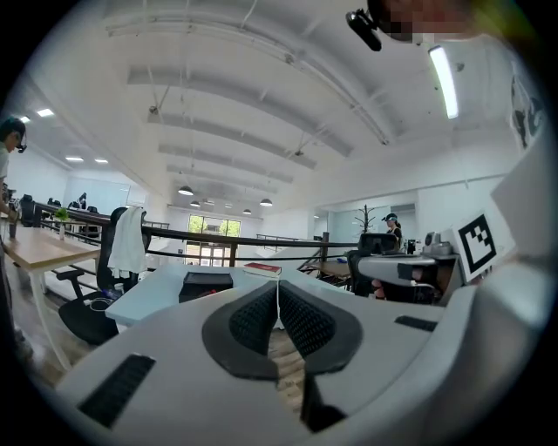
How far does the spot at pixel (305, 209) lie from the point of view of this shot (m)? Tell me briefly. 5.51 meters from the camera.
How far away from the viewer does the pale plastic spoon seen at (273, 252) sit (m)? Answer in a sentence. No pale plastic spoon in view, so I can't say.
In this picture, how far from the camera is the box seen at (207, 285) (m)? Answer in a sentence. I'd estimate 0.58 meters.
